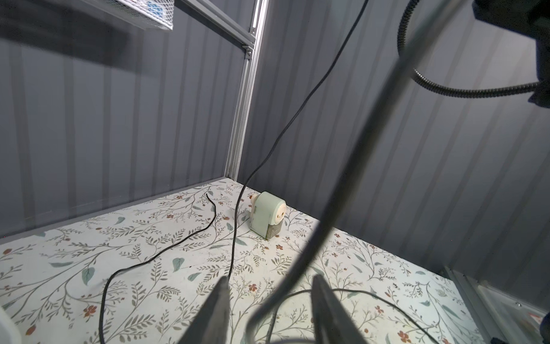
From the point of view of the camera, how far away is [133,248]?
0.35m

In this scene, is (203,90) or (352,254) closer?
(352,254)

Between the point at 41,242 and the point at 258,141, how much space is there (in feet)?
1.92

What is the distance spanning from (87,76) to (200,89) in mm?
262

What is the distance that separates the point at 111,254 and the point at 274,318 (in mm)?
278

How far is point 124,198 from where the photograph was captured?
0.48 meters

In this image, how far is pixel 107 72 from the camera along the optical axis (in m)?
0.38

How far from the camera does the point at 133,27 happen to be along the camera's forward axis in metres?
0.39

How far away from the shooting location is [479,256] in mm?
533

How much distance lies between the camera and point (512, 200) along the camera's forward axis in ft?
1.61

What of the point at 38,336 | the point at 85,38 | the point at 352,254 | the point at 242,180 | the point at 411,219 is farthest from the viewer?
the point at 242,180

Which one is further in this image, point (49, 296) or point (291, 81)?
point (291, 81)

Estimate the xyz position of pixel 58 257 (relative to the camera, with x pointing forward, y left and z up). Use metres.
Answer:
(0.298, 0.326, -0.120)

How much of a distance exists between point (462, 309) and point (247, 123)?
737 mm

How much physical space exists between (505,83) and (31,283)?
0.91 m

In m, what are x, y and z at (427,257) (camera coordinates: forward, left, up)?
(0.582, -0.426, -0.224)

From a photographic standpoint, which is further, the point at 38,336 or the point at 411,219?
the point at 411,219

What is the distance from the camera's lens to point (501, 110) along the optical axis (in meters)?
0.48

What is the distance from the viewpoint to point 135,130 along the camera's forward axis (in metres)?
0.46

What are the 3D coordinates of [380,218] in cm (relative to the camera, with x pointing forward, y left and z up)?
(61.7, -31.4, -12.9)

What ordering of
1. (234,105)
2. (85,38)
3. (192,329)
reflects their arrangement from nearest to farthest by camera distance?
(192,329), (85,38), (234,105)

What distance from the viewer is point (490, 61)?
1.531ft

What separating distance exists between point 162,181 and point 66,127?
0.794 feet
